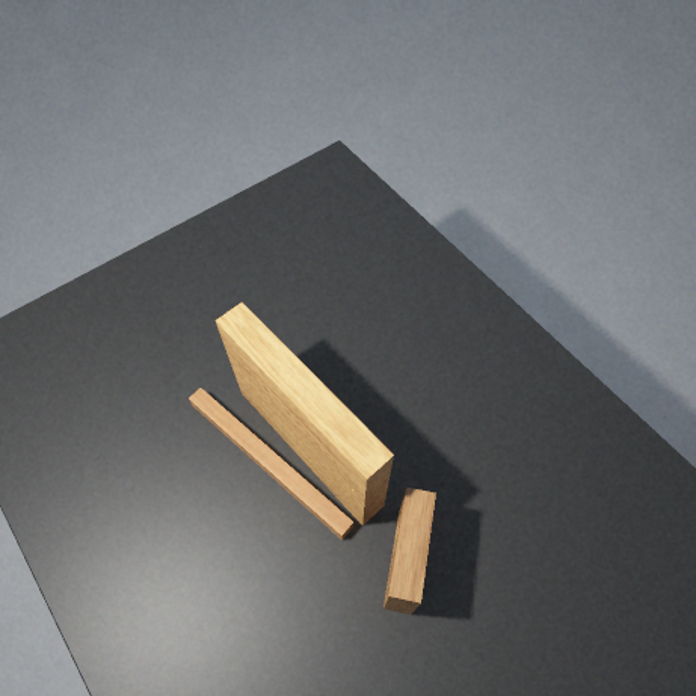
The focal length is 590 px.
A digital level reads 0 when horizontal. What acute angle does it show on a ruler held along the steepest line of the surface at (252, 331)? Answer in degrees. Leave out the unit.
0

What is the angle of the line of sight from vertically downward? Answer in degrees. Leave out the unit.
30

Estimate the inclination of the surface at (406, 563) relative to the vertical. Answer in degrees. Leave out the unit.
90

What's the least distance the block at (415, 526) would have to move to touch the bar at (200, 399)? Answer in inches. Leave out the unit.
1.8

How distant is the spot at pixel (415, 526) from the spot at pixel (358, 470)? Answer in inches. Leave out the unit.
3.6

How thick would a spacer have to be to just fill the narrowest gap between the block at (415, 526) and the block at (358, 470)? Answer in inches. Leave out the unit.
0.7

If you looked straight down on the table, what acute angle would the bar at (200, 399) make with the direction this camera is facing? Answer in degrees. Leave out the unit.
49

